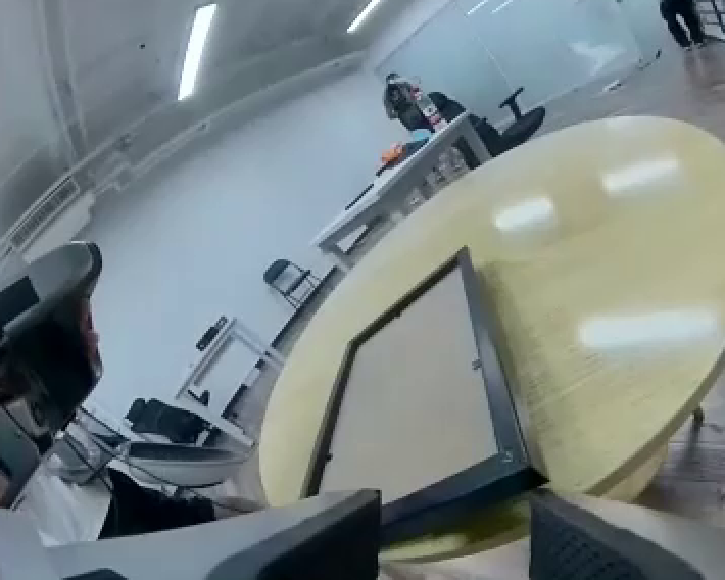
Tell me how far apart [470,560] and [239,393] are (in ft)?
12.72

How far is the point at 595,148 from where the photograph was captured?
0.27 m

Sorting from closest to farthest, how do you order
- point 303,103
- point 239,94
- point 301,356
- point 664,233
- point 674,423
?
point 674,423 → point 664,233 → point 301,356 → point 239,94 → point 303,103

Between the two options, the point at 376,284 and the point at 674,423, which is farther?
the point at 376,284

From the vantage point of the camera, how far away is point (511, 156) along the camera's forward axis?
45.8cm

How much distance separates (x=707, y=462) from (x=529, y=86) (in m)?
5.97

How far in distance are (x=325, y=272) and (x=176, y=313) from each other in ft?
7.17

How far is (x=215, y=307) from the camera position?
4.15 metres

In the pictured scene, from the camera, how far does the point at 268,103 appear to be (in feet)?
16.36

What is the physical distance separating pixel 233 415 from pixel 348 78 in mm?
6218

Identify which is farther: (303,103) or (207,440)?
(303,103)

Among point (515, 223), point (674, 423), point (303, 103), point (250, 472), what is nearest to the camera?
point (674, 423)

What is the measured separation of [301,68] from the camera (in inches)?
189.81

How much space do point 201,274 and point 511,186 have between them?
4.44 metres

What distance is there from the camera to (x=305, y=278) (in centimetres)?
436.2

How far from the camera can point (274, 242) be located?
4.70m

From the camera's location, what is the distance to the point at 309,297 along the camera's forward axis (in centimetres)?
477.4

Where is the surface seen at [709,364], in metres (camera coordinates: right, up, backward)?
(0.130, -0.024, -0.068)

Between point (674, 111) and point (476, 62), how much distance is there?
4240 mm

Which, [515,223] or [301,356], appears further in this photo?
[301,356]

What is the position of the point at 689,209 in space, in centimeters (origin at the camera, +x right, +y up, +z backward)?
(19.2, 6.0, -12.2)

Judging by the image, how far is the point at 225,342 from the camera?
103.34 inches

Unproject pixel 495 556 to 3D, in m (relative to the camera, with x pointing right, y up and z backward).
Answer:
(0.313, -0.709, -0.583)
